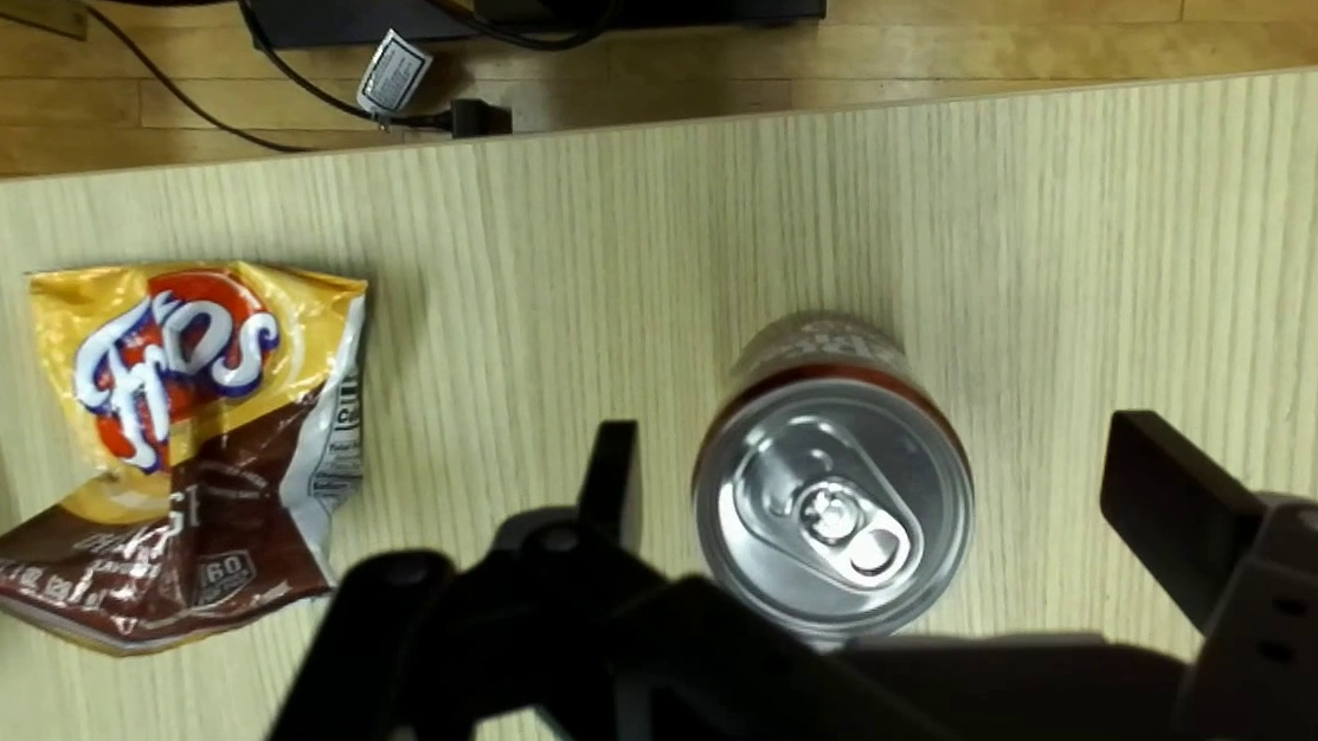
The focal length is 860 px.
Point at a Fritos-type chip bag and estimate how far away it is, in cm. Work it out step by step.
Location: (195, 348)
Opposite edges: (116, 652), (224, 263)
Apparent size = √((224 - 116)² + (652 - 263)²) = 404 px
Real size ≈ 11.3 cm
Distance from the camera = focal length · real size / apparent size = 860 · 11.3 / 404 = 24.1 cm
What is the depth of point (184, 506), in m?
0.237
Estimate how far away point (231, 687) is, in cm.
30.8
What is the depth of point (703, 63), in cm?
95.5
